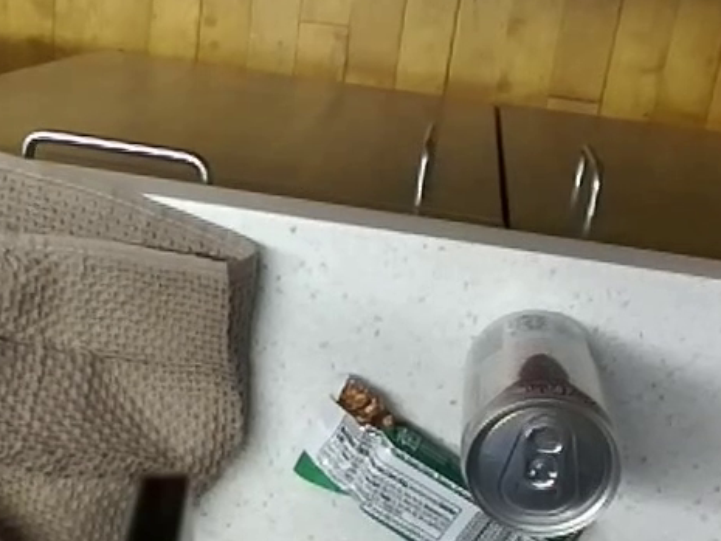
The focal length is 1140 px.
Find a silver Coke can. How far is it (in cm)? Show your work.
Pixel: (540, 450)
Opposite edges: (462, 442), (604, 408)
Size in pixels = √((604 - 462)² + (442 - 408)²) = 146 px
Real size ≈ 5.2 cm
Distance = focal length · real size / size in pixels = 1140 · 5.2 / 146 = 40.6 cm
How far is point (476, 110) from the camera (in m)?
1.243
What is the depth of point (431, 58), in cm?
133.5
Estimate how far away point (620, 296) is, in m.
0.490
